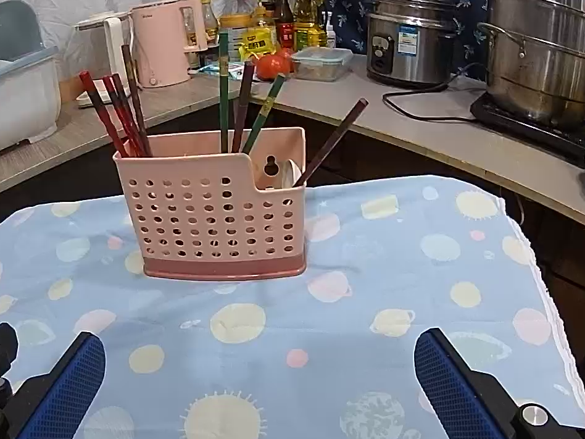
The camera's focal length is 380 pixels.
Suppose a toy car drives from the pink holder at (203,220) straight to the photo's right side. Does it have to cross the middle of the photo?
yes
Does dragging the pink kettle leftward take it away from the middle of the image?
yes
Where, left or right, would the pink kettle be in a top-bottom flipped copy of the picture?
left
